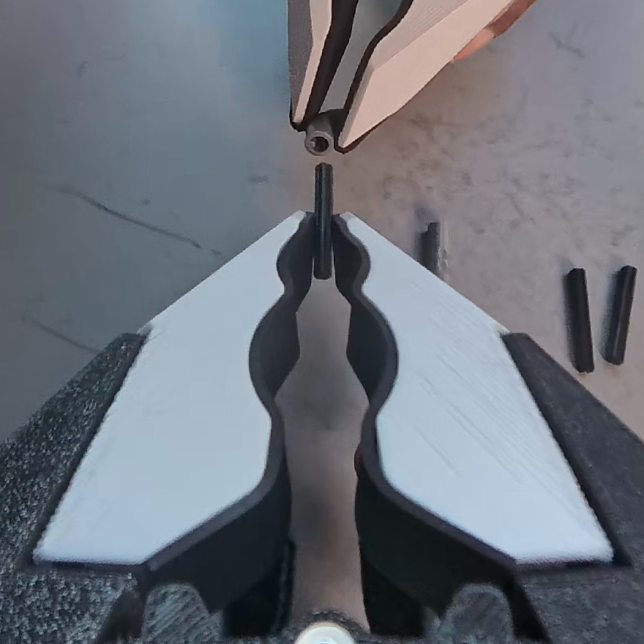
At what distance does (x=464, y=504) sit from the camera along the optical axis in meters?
0.071

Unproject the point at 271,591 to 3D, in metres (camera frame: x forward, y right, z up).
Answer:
(0.150, -0.012, -0.065)

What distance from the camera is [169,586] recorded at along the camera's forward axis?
6.3cm

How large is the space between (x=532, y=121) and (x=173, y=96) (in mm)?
116

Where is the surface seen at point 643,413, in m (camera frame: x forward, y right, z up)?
(0.173, 0.094, -0.026)

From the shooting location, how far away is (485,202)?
181 millimetres

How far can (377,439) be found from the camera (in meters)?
0.079

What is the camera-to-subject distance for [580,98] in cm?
19.4

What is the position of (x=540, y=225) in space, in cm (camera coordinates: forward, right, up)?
(18.2, 6.9, 3.1)

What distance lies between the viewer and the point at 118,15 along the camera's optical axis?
0.588 ft

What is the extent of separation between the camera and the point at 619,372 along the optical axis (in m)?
0.174

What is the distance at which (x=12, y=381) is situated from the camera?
15.4 centimetres

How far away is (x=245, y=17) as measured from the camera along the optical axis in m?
0.185

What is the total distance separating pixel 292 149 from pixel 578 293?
0.096 m
